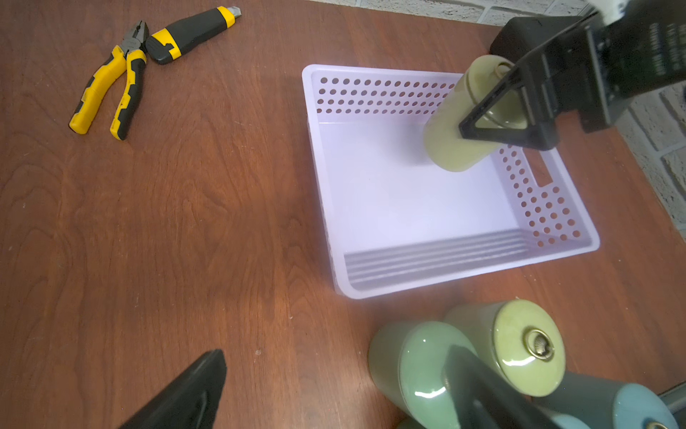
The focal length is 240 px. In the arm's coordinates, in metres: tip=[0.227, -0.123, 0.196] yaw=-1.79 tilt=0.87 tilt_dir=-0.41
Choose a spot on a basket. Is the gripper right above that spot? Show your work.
Basket: pixel (420, 225)
Spot straight below the gripper: (301, 332)
Gap right in the picture ≈ 0.158 m
Gap up in the picture ≈ 0.127 m
Picture right, in the arm's axes = (cos(yaw), sin(yaw)) = (cos(-1.79), sin(-1.79)) = (-0.217, -0.976)
Picture up, in the arm's axes = (-sin(yaw), cos(yaw)) = (0.976, -0.217)
Move = gap right × picture right + gap up × picture up = 0.158 × (-0.217, -0.976) + 0.127 × (0.976, -0.217) = (0.090, -0.182) m
New position = tip + move = (0.227, -0.123) + (0.090, -0.182) = (0.317, -0.305) m
Distance to move = √(0.090² + (-0.182)²) = 0.203 m
Lined up (within 0.02 m)? 0.203 ≥ 0.02, so no
